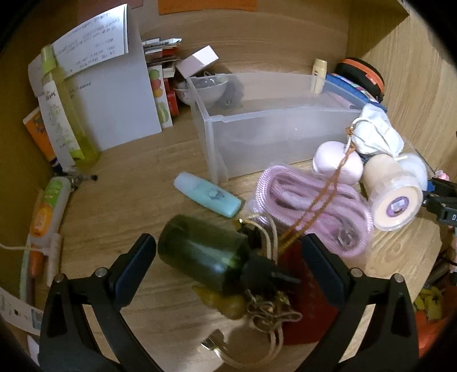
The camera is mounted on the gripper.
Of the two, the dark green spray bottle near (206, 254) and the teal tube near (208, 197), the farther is the teal tube.
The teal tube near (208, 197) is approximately 2.3 centimeters in width.
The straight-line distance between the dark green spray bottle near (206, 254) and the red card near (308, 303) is 7.6 centimeters.
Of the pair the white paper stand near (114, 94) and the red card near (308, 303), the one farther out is the white paper stand.
